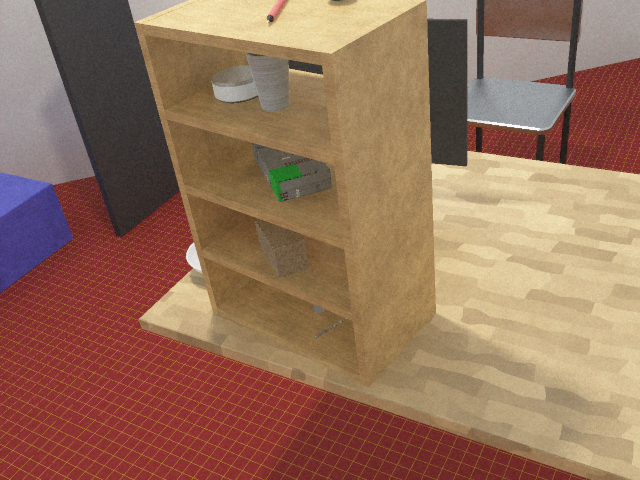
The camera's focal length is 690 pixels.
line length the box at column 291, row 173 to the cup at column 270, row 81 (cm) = 16.1
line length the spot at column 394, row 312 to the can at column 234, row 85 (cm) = 46.8
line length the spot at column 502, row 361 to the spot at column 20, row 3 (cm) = 288.3
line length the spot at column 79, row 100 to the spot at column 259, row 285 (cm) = 171.2
